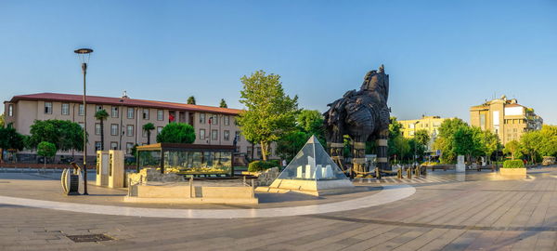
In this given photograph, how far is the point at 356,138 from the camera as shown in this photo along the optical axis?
33.1m

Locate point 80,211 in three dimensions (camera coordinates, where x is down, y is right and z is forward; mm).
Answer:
(2505, -5783, 12398)

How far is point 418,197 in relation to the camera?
59.4ft

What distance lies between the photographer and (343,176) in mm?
21500

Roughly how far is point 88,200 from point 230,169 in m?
11.7

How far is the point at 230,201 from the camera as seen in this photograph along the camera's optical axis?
1505cm

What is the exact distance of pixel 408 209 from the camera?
14.0 m

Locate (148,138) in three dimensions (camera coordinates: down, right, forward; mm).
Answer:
(2093, -20133, 66062)

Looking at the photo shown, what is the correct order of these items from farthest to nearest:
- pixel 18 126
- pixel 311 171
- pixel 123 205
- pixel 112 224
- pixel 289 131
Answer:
pixel 18 126 → pixel 289 131 → pixel 311 171 → pixel 123 205 → pixel 112 224

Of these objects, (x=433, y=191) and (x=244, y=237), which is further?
(x=433, y=191)

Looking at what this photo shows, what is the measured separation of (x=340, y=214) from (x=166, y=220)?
204 inches

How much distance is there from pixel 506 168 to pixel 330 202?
29425 mm

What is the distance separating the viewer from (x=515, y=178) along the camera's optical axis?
32844 mm

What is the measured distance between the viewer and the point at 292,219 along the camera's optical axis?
457 inches

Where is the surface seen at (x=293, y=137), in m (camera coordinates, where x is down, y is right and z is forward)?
(1.70, 2.25, 62.41)

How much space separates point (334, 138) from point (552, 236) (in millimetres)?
23439

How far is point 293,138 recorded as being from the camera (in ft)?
206

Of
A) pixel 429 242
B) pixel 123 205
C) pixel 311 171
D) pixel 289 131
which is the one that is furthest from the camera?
pixel 289 131

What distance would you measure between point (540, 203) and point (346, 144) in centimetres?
5399

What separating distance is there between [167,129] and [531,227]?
188ft

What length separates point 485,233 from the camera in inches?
376

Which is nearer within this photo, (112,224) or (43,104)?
(112,224)

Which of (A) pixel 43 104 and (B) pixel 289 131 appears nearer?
(B) pixel 289 131
